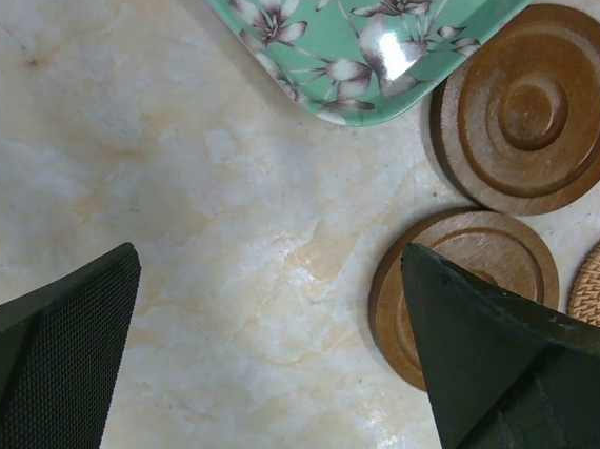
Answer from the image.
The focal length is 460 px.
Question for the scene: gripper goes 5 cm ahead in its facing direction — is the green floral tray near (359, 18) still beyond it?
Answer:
yes
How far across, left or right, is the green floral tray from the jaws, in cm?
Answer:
From here, 4.4 cm right.
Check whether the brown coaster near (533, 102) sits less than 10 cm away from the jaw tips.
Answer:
no
